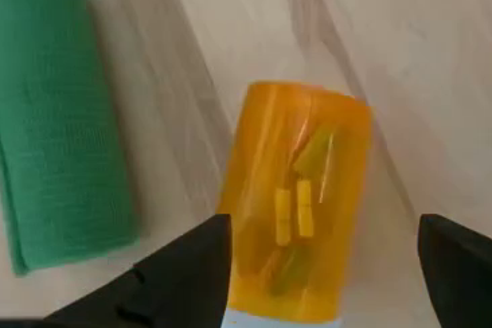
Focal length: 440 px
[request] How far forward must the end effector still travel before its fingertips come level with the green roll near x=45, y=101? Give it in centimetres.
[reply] I'd say 3.6 cm.
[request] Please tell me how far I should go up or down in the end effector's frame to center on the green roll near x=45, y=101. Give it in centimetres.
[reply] The gripper should go 2.4 cm up.
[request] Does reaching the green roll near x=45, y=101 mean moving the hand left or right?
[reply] My answer: left.
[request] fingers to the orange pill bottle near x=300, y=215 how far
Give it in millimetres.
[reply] That's about 7 mm.
